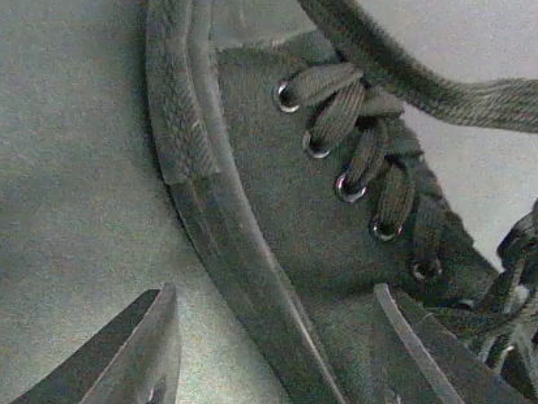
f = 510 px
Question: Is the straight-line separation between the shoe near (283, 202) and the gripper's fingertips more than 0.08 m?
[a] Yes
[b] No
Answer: b

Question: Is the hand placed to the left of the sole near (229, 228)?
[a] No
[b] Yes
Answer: a

